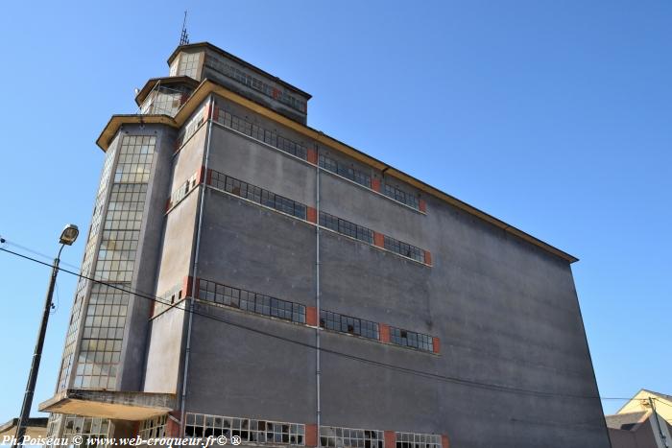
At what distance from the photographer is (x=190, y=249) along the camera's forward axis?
27.1 metres

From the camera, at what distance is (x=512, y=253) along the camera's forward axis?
47.2 meters

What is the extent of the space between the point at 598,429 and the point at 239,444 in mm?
34301

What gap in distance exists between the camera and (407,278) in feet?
119

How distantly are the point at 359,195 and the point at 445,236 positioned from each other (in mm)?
8716

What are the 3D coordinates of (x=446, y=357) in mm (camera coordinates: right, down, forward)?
(7204, 8670, 36156)

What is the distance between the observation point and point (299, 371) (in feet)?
92.1

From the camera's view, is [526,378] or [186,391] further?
[526,378]

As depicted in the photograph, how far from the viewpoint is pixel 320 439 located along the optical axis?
89.6ft

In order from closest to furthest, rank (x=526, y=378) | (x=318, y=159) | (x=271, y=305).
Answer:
(x=271, y=305) < (x=318, y=159) < (x=526, y=378)

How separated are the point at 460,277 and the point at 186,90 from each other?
76.6 ft

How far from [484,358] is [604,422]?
16.5 metres

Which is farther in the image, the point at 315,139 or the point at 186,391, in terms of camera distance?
the point at 315,139

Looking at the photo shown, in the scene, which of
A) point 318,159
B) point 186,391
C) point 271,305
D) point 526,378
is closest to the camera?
point 186,391

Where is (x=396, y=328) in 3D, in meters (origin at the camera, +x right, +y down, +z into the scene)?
(3.65, 6.36, 33.81)

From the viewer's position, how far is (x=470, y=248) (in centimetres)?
4306

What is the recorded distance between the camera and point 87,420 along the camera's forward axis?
89.8ft

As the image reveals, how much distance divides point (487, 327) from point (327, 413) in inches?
675

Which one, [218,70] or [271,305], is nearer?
[271,305]

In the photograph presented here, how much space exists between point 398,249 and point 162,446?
19.4 meters

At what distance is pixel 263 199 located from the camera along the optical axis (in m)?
31.0

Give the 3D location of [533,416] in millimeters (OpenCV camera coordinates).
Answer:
(14347, 14033, 40469)

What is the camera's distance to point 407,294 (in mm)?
35719
